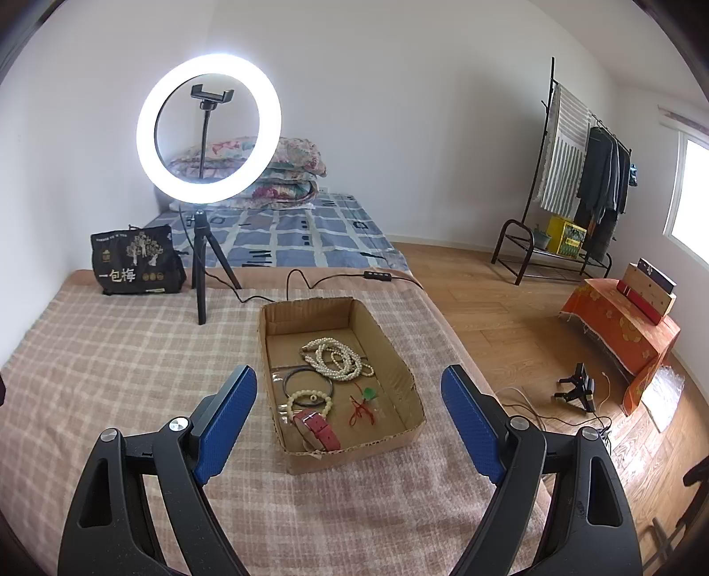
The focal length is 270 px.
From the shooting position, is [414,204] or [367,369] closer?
[367,369]

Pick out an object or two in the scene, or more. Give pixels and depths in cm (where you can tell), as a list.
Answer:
- red watch strap (317, 428): 25.5 cm
- shallow cardboard box (401, 437): 26.2 cm
- black printed bag (135, 262): 45.7 cm
- cream bead bracelet (309, 402)
- small tripod (578, 386)
- white bead necklace (337, 357)

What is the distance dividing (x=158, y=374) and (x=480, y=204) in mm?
2121

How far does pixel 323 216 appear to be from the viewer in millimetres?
1166

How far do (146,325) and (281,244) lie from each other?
512 mm

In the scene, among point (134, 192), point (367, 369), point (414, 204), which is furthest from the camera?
point (414, 204)

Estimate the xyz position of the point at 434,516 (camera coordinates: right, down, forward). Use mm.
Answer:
(96, 249, 219)

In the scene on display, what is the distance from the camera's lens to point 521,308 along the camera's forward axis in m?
1.33

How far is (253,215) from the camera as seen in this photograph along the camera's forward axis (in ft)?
3.50

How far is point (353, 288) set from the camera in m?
0.62

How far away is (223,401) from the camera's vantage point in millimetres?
85

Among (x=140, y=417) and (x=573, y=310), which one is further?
(x=573, y=310)

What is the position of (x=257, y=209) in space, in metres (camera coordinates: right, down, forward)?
(-0.408, -0.379, 1.131)

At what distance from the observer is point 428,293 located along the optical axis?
1.34m

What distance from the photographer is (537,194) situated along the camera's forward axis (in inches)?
55.94

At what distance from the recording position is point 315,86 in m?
1.25

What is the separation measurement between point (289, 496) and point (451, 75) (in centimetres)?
208.0

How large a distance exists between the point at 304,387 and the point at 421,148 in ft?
5.55
